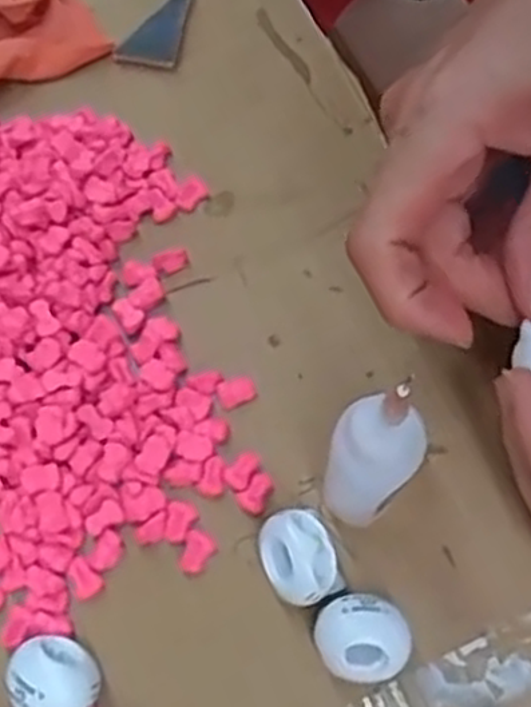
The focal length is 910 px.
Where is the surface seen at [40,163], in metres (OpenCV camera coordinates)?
(-0.076, -0.065, 0.306)

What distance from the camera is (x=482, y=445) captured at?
28.1cm

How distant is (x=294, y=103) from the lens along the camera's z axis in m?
0.33

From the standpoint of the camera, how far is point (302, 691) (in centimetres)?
26.4

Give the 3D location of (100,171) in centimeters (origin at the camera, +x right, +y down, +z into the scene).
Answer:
(-5.6, -6.3, 31.1)

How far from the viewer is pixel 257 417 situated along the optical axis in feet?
0.95

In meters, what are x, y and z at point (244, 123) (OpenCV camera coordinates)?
(-0.007, -0.084, 0.324)

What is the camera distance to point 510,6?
9.41 inches

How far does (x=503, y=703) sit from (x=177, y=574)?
100mm

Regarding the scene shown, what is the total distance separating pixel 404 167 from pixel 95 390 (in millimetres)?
119

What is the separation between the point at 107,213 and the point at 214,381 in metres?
0.07

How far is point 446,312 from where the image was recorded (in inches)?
9.59

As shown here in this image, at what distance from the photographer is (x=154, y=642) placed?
269 mm

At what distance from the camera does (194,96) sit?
32.9cm

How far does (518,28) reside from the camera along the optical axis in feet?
0.77

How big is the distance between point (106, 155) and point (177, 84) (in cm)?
4.3
